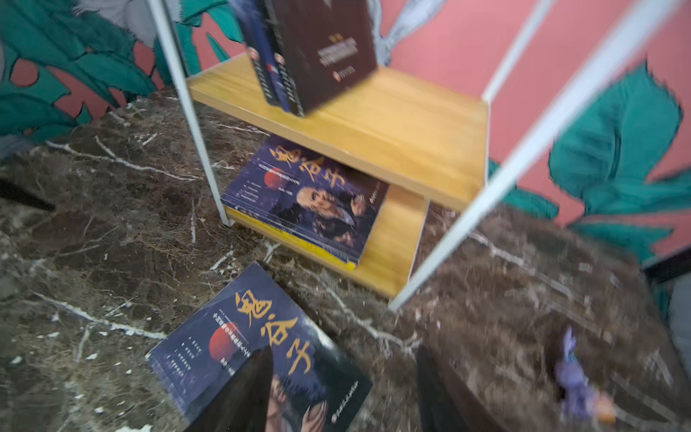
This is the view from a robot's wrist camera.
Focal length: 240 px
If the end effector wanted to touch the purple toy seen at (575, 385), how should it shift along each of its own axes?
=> Right: 0.289 m / down: 0.214 m / forward: 0.124 m
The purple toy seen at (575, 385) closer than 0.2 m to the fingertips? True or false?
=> False
